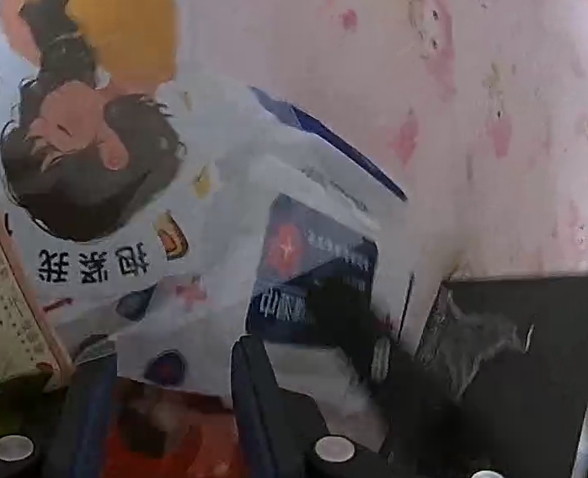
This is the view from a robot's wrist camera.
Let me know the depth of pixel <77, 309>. roughly 9.2 cm
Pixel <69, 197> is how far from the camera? roughly 9.1 cm
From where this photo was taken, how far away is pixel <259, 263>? roughly 13.1 cm
